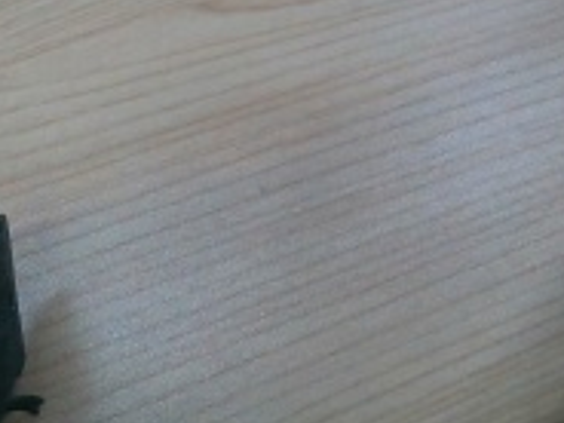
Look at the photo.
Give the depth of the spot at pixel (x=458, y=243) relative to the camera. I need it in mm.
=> 104 mm
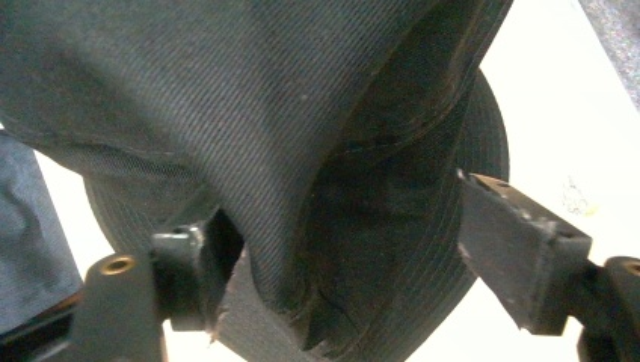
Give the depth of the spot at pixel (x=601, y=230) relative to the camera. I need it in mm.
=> 354 mm
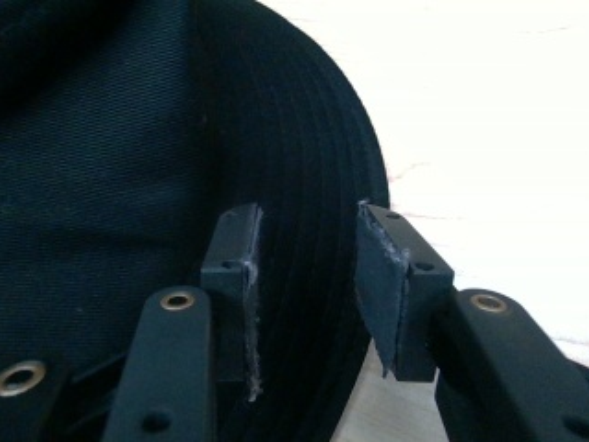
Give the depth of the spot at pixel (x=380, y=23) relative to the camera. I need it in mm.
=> 223 mm
